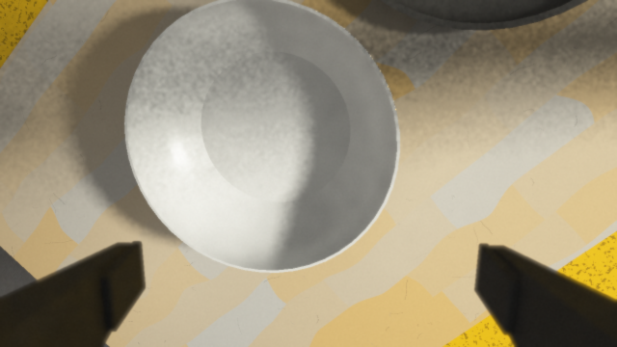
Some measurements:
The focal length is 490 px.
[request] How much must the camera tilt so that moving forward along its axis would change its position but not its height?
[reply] roughly 71 degrees
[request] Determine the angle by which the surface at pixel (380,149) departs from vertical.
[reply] roughly 41 degrees
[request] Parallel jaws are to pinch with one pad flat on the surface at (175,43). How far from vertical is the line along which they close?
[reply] roughly 69 degrees
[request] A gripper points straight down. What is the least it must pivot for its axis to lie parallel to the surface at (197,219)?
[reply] roughly 27 degrees
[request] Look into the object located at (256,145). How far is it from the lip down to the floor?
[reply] roughly 4.3 cm
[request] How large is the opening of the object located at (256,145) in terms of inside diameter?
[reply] roughly 15.5 cm
